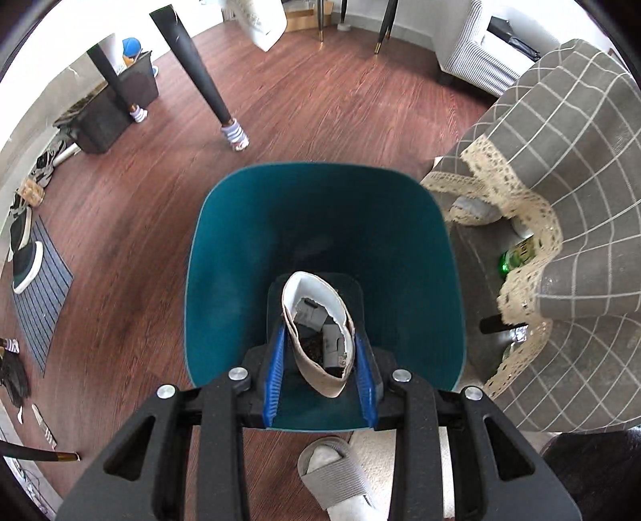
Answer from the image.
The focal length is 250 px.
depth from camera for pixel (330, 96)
67.5 cm
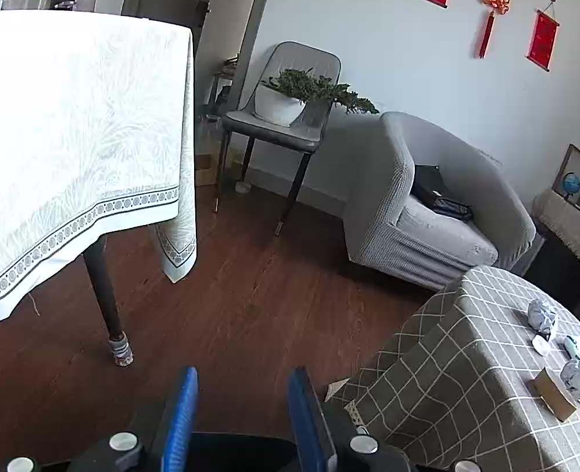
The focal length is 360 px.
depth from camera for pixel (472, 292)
43.4 cm
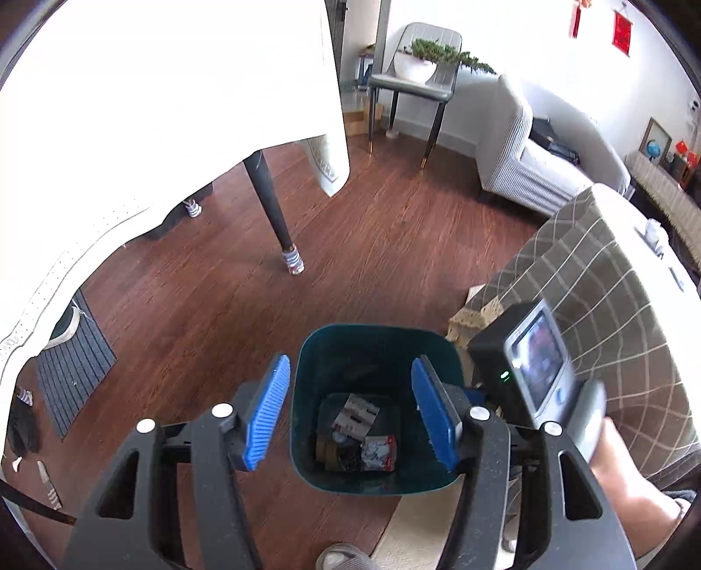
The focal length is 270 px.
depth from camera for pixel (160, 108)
17.0 cm
